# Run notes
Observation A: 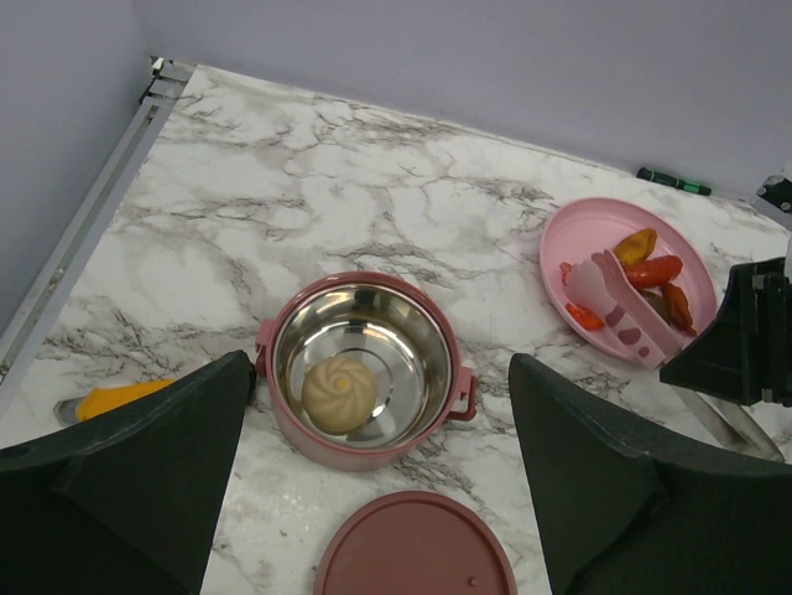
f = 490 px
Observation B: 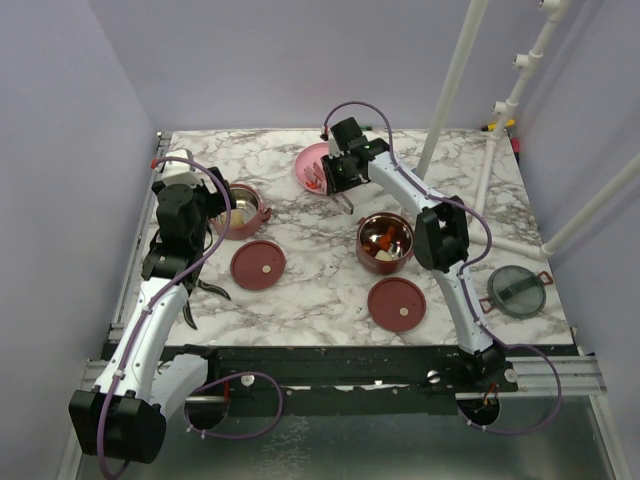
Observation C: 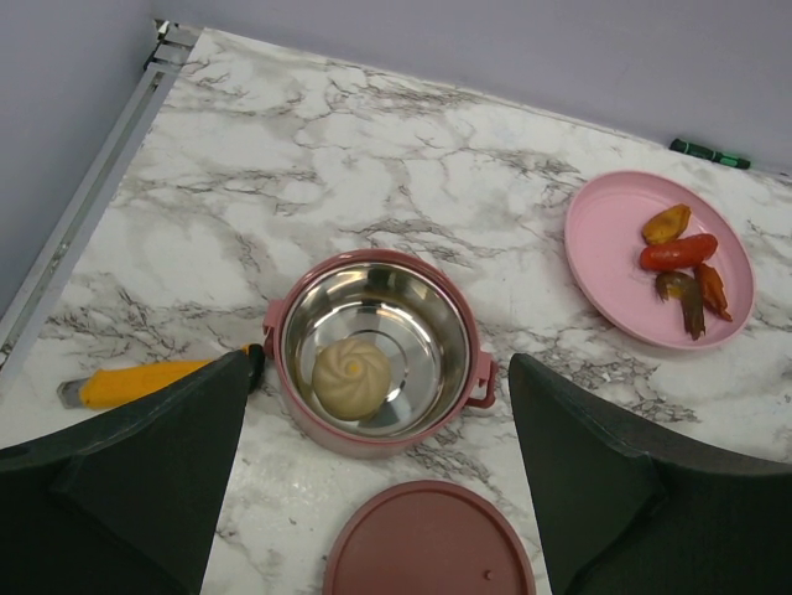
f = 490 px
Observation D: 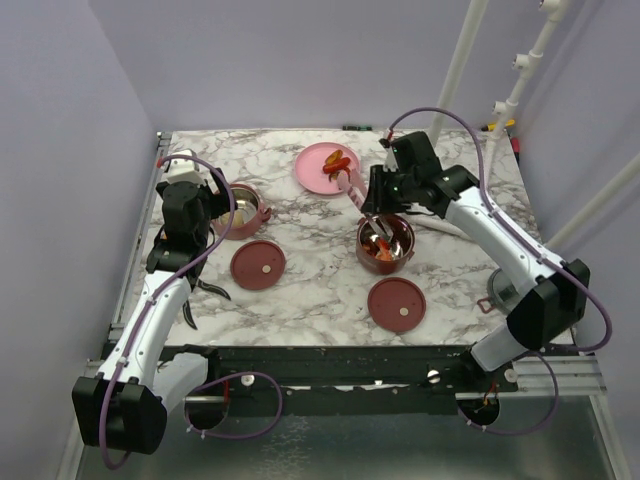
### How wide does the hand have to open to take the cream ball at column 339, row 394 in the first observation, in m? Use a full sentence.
Side to side, the width of the cream ball at column 339, row 394 in the first observation is about 0.059 meters.

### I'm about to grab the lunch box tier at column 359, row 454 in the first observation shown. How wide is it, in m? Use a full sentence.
The lunch box tier at column 359, row 454 in the first observation shown has a width of 0.147 meters.

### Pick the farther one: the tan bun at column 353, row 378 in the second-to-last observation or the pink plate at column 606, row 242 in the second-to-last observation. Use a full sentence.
Between the tan bun at column 353, row 378 in the second-to-last observation and the pink plate at column 606, row 242 in the second-to-last observation, the object deeper in the scene is the pink plate.

